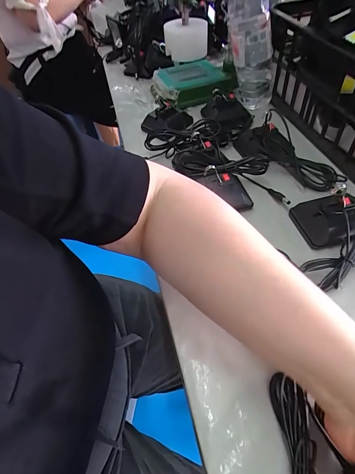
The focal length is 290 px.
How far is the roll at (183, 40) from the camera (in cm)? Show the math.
Edges: (189, 17), (189, 62)
Real size ≈ 7.5 cm
Size in the image = 62 − 17 = 45 px
Depth = focal length × real size / size in the image = 290 × 7.5 / 45 = 48.3 cm
